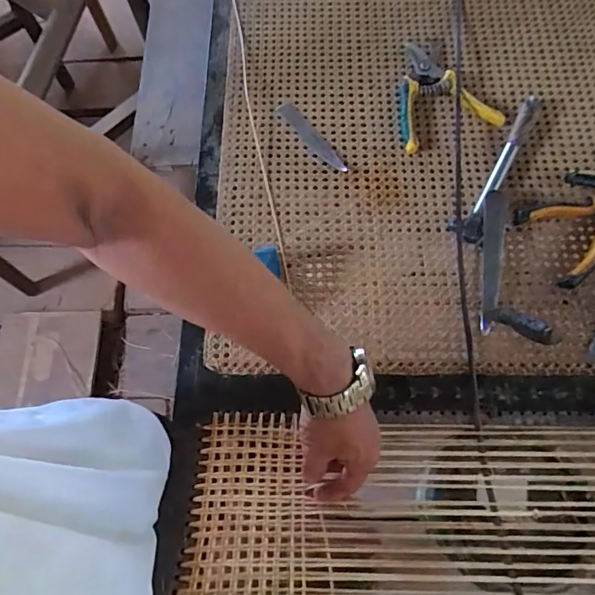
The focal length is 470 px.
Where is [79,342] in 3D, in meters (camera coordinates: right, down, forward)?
(-0.629, 0.129, 1.365)

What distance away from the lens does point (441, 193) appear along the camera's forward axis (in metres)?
0.618

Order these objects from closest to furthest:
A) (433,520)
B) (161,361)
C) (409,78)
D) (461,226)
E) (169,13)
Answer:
1. (433,520)
2. (461,226)
3. (409,78)
4. (169,13)
5. (161,361)

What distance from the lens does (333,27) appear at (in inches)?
28.55

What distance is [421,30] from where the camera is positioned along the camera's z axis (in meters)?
0.700

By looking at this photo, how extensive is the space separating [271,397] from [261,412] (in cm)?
2.0

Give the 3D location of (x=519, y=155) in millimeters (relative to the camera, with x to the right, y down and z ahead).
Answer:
(296, -189, 627)

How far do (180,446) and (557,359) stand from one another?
44.0 cm

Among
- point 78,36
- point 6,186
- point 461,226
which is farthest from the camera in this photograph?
point 78,36

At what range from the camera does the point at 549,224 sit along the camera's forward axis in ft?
1.958

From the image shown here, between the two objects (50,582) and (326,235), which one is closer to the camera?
(50,582)

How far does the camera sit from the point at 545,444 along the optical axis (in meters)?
0.505

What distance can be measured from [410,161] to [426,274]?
16.3 centimetres

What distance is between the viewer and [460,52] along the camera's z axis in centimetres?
69.1

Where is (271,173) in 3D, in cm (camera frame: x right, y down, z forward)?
(-3.5, -16.6, 63.4)

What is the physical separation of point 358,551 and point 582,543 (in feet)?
0.686

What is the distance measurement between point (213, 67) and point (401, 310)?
44.8 cm

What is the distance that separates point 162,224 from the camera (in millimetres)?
301

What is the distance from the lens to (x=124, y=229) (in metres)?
0.297

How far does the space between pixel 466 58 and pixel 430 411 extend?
512 mm

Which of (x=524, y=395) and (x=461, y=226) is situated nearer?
(x=524, y=395)

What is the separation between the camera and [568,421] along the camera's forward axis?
518mm

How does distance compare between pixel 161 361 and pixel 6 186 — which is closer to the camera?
pixel 6 186
